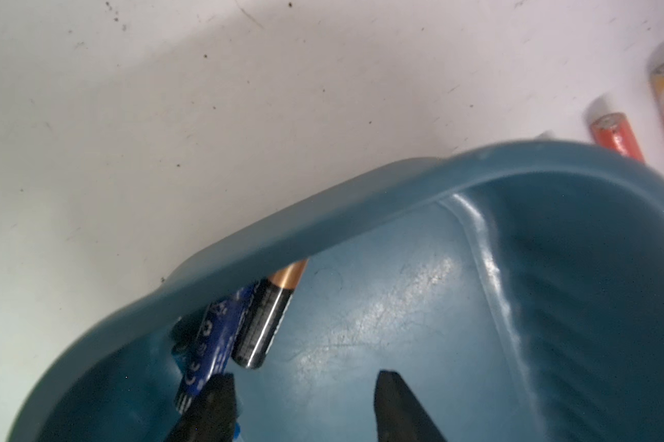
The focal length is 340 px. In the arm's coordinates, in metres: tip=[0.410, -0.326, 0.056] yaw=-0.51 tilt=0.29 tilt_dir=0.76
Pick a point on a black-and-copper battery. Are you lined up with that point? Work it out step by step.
Black-and-copper battery: at (270, 312)
Where the gripper would land: (301, 309)
Offset right in the image ≈ -0.011 m
Offset up in the image ≈ 0.006 m
Image right, in the arm's axes = (cos(yaw), sin(yaw)) = (cos(-0.51), sin(-0.51)) = (0.873, -0.488)
Image up, in the arm's axes = (-sin(yaw), cos(yaw)) = (0.488, 0.873)
Move = offset right × image right + offset up × image up = -0.011 × (0.873, -0.488) + 0.006 × (0.488, 0.873) = (-0.007, 0.011) m
New position = tip + move = (0.410, -0.326) + (-0.007, 0.011) = (0.403, -0.315) m
Distance to move = √((-0.007)² + 0.011²) = 0.013 m
Lined up (within 0.02 m)? 0.013 < 0.02, so yes
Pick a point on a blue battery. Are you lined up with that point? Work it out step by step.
Blue battery: at (210, 344)
Where the gripper would land: (301, 309)
Offset right in the image ≈ -0.033 m
Offset up in the image ≈ -0.003 m
Image right, in the arm's axes = (cos(yaw), sin(yaw)) = (cos(-0.51), sin(-0.51)) = (0.873, -0.488)
Image up, in the arm's axes = (-sin(yaw), cos(yaw)) = (0.488, 0.873)
Move = offset right × image right + offset up × image up = -0.033 × (0.873, -0.488) + (-0.003) × (0.488, 0.873) = (-0.030, 0.013) m
New position = tip + move = (0.410, -0.326) + (-0.030, 0.013) = (0.380, -0.313) m
Distance to move = √((-0.030)² + 0.013²) = 0.033 m
Lined up (within 0.02 m)? 0.033 ≥ 0.02, so no
